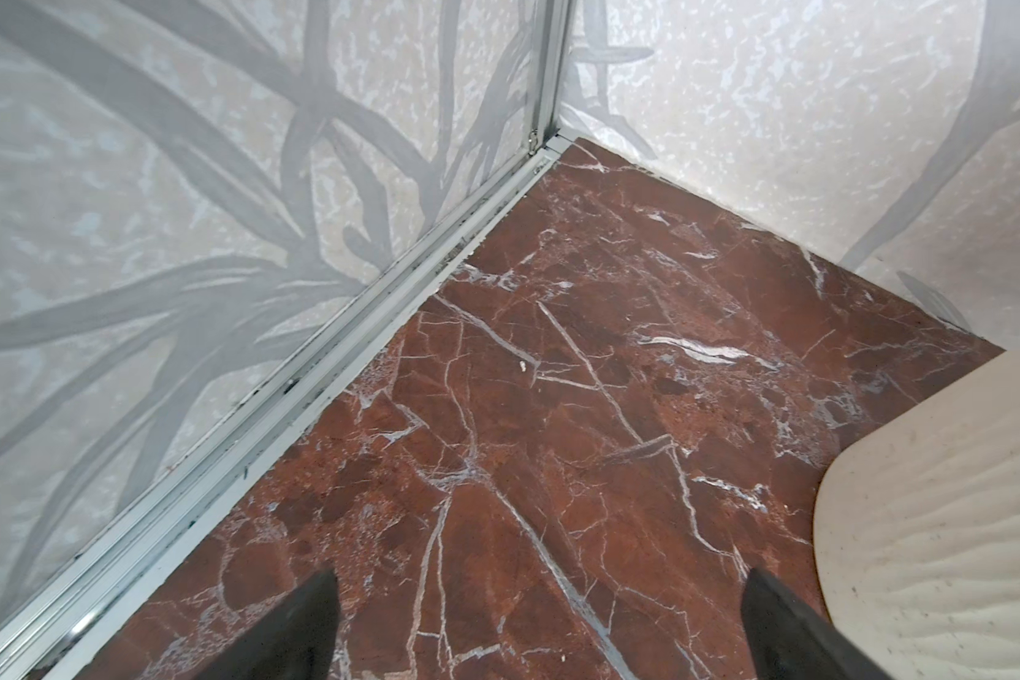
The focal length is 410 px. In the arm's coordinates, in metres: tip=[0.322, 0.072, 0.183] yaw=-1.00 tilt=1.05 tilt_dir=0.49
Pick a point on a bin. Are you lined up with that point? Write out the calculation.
Bin: pixel (971, 536)
Going straight down, the gripper lands at: (490, 629)
Gap right in the picture ~ 0.209 m
Gap up in the picture ~ 0.030 m
Picture right, in the arm's axes = (cos(yaw), sin(yaw)) = (cos(-1.00), sin(-1.00)) = (0.540, -0.841)
Picture up, in the arm's axes = (-sin(yaw), cos(yaw)) = (0.841, 0.540)
Move = gap right * picture right + gap up * picture up = 0.209 * (0.540, -0.841) + 0.030 * (0.841, 0.540) = (0.138, -0.160) m
New position = tip + move = (0.322, 0.072) + (0.138, -0.160) = (0.460, -0.088) m
Distance to move = sqrt(0.138**2 + (-0.160)**2) = 0.211 m
Lined up (within 0.02 m)? 0.211 >= 0.02, so no
